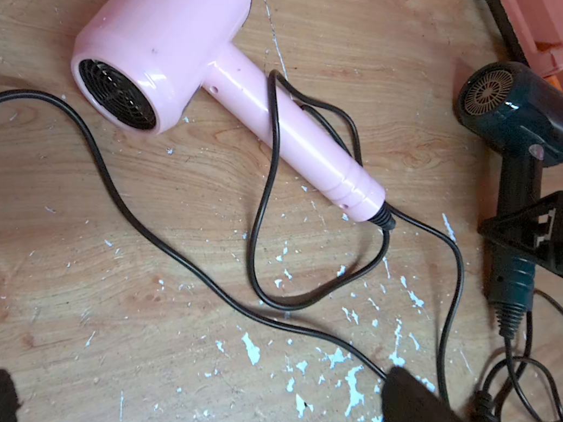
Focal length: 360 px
Of the spot at pixel <459, 107> and the spot at pixel <288, 13>, the more remote from the camera is the spot at pixel <459, 107>.
The spot at pixel <178, 332> appears at a camera distance of two hundred thirty-two millimetres.
Out of the spot at pixel <291, 199> and the spot at pixel <500, 210>, the one further from the camera is the spot at pixel <500, 210>.
The spot at pixel <413, 413> has a depth from the camera of eighty-nine millimetres.
The real-world distance between the spot at pixel <413, 413> and the spot at pixel <288, 13> is approximately three hundred thirty-two millimetres.
The depth at the spot at pixel <370, 30> is four hundred ten millimetres.
